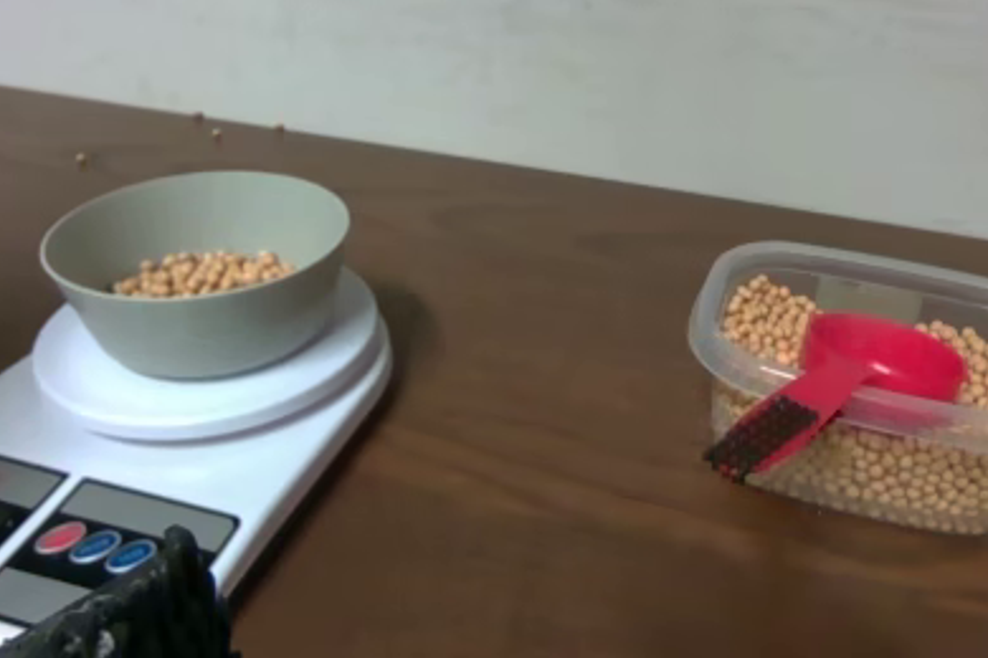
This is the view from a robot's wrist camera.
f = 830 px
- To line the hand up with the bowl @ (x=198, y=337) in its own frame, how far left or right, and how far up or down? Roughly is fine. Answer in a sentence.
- To line the gripper up with the bowl @ (x=198, y=337) in its own frame, it should move 0.15 metres left and 0.07 metres down.
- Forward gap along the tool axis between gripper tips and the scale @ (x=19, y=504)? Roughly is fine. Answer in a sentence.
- Looking down the gripper's axis, the fingertips are behind the scale @ (x=19, y=504) by 0.16 metres.
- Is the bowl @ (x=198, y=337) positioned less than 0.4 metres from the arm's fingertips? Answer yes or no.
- yes
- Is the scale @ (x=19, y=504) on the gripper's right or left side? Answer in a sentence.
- The scale @ (x=19, y=504) is positioned to the gripper's left.
